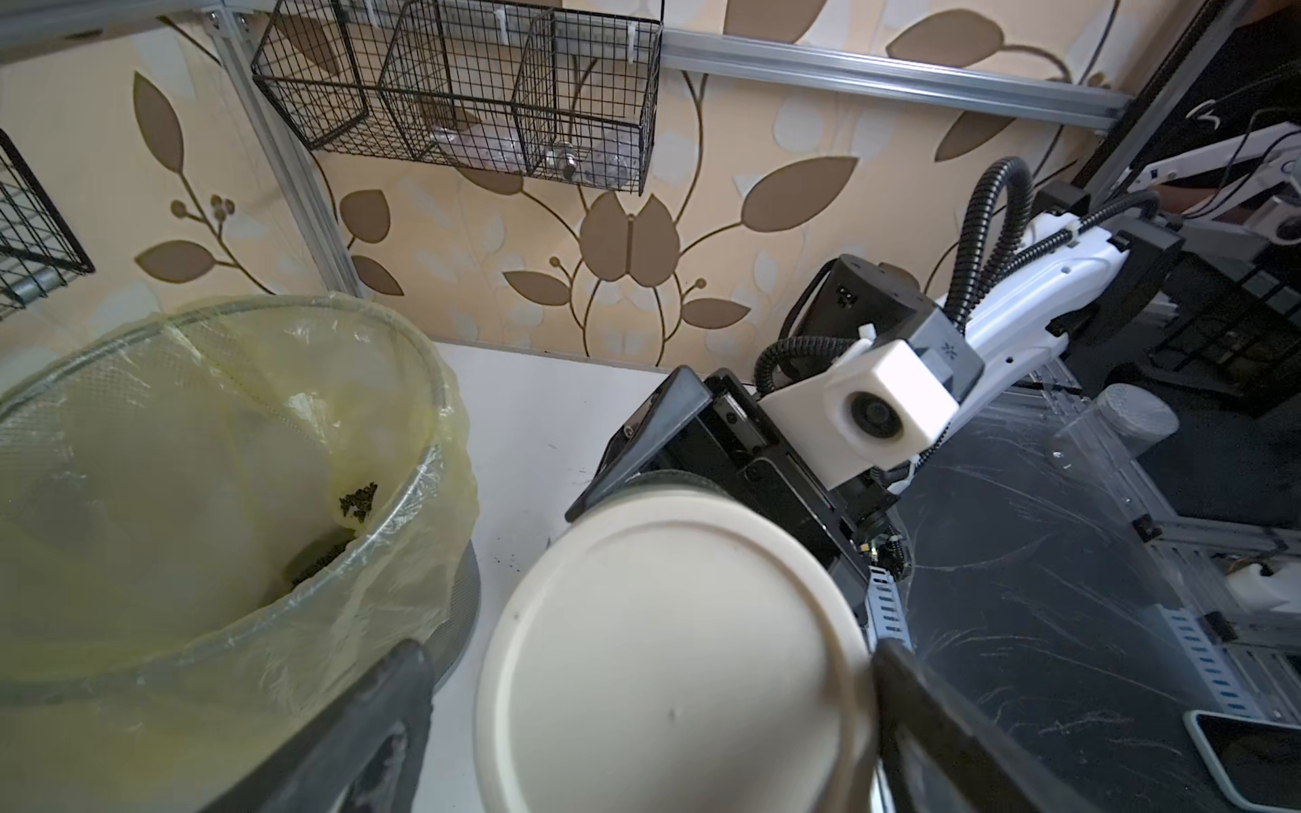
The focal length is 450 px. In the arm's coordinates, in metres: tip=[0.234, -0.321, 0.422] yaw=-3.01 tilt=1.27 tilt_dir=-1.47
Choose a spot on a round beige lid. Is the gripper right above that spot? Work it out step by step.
Round beige lid: pixel (675, 684)
Where the gripper would land: (650, 663)
Error right in the picture ≈ 0.005 m
Error up in the picture ≈ -0.004 m
Picture right, in the arm's axes = (cos(yaw), sin(yaw)) = (cos(-3.01), sin(-3.01)) = (-0.991, -0.131)
Picture up, in the arm's axes = (-sin(yaw), cos(yaw)) = (0.131, -0.991)
Move = error right × picture right + error up × picture up = 0.005 × (-0.991, -0.131) + (-0.004) × (0.131, -0.991) = (-0.005, 0.003) m
Goal = tip + move = (0.234, -0.321) + (-0.005, 0.003) = (0.229, -0.318) m
Distance to move = √((-0.005)² + 0.003²) = 0.006 m
Lined up (within 0.02 m)? 0.006 < 0.02, so yes
